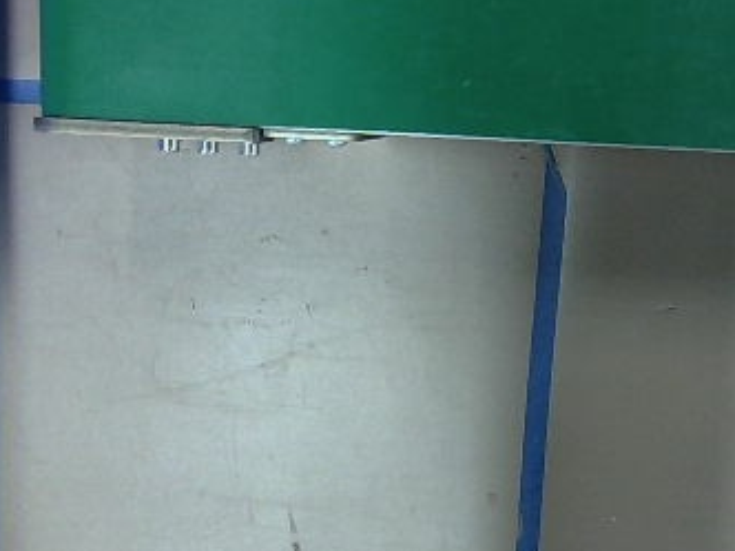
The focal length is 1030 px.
farthest of the spot at pixel 536,408 and the spot at pixel 711,40: The spot at pixel 536,408.
the spot at pixel 273,306 distance from lens: 0.45 metres.
the spot at pixel 616,514 range from camera: 0.44 metres.
the spot at pixel 618,235 depth estimate: 0.43 metres.
the spot at pixel 249,266 to the spot at pixel 54,206 dist: 0.09 metres.
